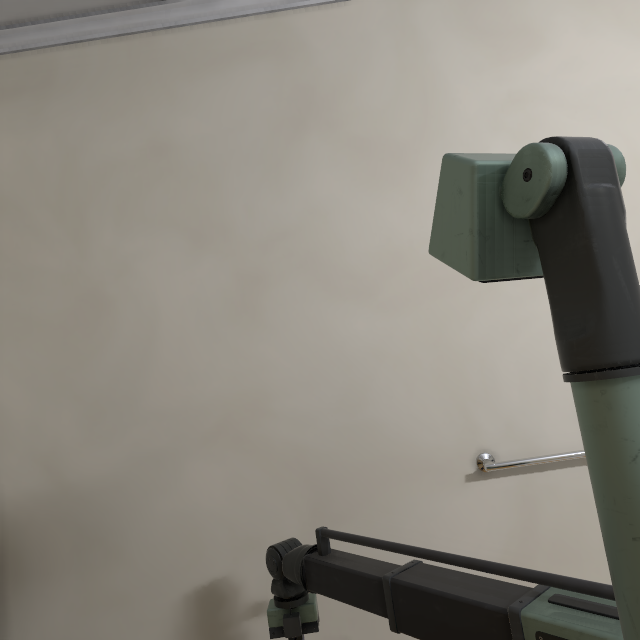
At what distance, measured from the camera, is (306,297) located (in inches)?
52.39

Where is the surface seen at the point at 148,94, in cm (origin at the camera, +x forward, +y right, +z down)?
(141.7, -48.2, -63.4)

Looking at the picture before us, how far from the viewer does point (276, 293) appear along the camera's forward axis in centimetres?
133.5

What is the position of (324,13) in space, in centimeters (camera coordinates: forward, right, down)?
(143.1, 1.3, -87.1)

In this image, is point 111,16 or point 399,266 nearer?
point 399,266

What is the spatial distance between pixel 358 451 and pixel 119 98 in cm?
117.2

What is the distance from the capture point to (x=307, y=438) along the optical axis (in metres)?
1.28

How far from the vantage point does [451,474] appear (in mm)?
1264

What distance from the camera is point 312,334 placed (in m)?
1.32

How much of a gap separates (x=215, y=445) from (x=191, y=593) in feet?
1.19

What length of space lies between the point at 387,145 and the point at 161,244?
671 millimetres

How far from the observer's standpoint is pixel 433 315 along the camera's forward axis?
1314mm

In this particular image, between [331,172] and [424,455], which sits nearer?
[424,455]

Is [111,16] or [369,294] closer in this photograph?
[369,294]

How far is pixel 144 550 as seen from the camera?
1.26 metres

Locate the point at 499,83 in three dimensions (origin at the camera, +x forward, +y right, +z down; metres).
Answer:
(1.388, 0.495, -0.652)

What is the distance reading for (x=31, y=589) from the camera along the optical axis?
1261 millimetres

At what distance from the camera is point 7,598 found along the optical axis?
126.0 cm

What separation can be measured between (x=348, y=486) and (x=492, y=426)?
1.294ft

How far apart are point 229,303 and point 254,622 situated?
2.611 ft

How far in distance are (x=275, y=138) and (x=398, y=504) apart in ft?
3.35
